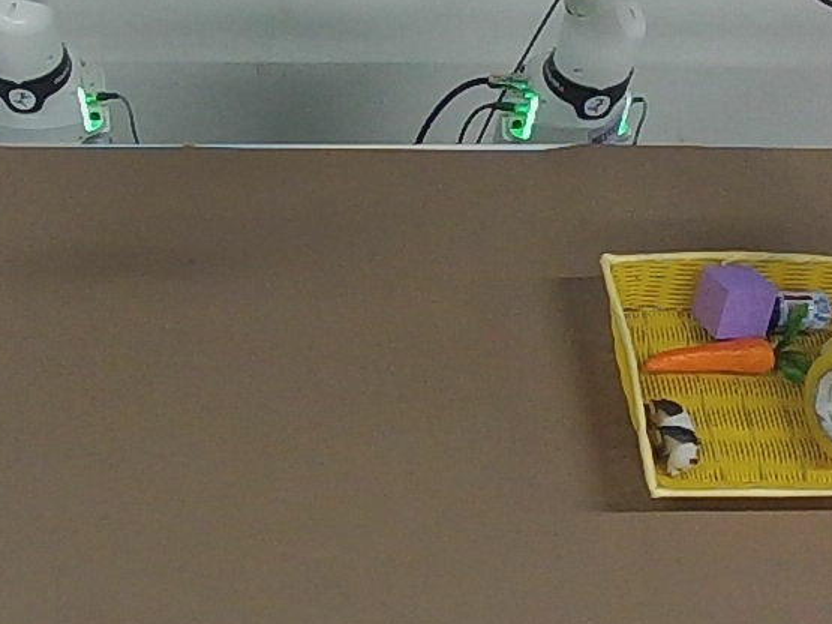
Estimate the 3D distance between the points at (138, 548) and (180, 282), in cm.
33.7
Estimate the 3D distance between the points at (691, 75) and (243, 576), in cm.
158.3
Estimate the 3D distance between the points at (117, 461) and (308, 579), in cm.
23.5
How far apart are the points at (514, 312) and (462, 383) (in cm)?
12.5
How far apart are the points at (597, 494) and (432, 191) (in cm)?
45.0
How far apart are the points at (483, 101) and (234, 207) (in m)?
0.493
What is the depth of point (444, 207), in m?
1.188
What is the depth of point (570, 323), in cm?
107.9
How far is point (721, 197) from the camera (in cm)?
119.5
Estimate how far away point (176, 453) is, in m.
0.974
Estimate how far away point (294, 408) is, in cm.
101.1
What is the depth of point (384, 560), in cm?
90.7
